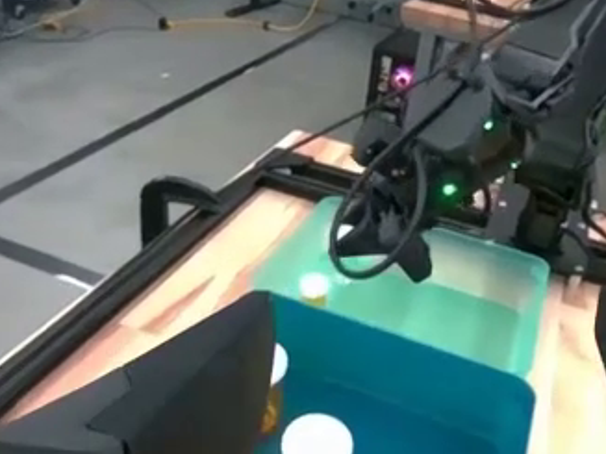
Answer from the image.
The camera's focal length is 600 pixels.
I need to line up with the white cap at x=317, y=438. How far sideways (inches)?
2.0 left
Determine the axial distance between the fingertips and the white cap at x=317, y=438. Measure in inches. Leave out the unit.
9.0
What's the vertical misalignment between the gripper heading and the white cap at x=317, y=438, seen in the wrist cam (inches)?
8.8 down
